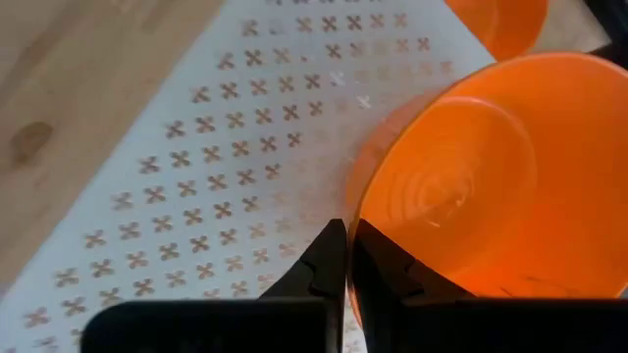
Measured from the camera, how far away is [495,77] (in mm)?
109

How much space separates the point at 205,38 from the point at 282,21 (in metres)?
0.032

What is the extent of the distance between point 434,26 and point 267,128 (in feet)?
0.320

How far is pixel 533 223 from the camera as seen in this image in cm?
14.4

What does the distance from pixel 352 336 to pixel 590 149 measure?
0.422 ft

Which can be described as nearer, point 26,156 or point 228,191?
point 228,191

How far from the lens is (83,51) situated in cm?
21.9

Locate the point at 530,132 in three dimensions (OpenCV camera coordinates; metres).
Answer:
(0.090, -0.019, 0.134)

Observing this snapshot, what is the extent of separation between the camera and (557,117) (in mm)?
123

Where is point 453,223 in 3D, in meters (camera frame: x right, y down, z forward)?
(0.062, 0.021, 0.147)

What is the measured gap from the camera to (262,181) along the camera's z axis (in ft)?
0.432

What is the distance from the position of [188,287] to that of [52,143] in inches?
7.01

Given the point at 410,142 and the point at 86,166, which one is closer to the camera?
the point at 410,142

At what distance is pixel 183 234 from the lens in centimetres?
12.2

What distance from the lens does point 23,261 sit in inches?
8.59

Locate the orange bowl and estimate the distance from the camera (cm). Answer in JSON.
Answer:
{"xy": [472, 186], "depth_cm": 14.5}

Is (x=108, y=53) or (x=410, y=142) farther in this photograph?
(x=108, y=53)

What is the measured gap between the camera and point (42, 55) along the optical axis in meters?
0.212
